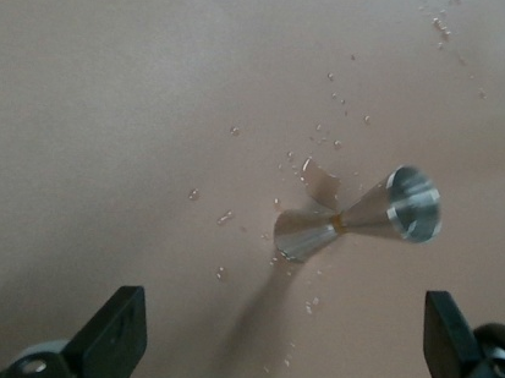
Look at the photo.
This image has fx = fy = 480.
Getting the fingertips onto the jigger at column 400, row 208 requires moving 6.2 centimeters right, 0.6 centimeters up and 12.8 centimeters forward.
